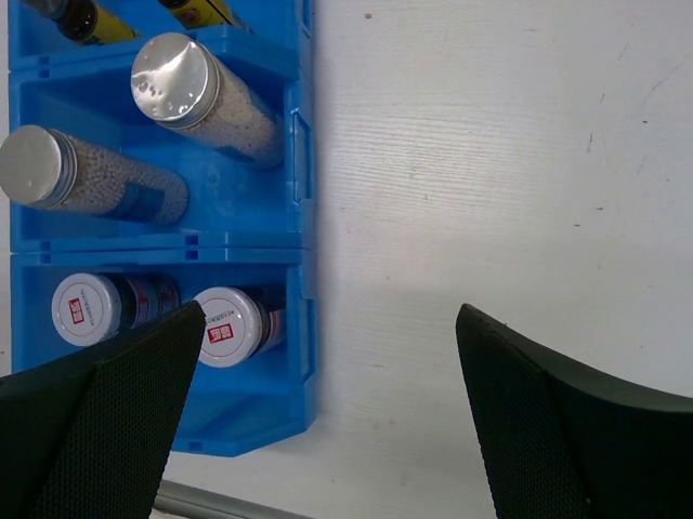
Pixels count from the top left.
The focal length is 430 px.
Prompt: Which is at less depth: the surface at (342, 461) or the surface at (616, 103)?
Response: The surface at (616, 103)

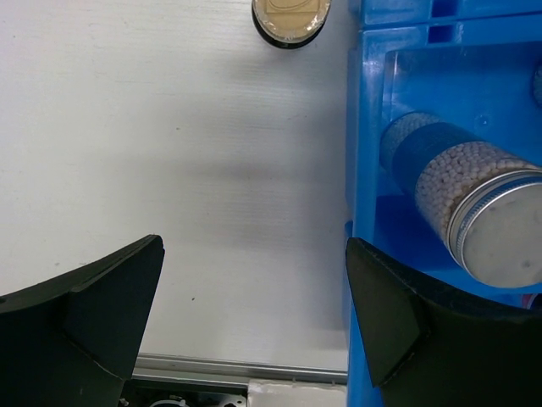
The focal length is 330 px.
Prompt: Which is at less depth: the surface at (356, 128) or the surface at (145, 354)?
Response: The surface at (356, 128)

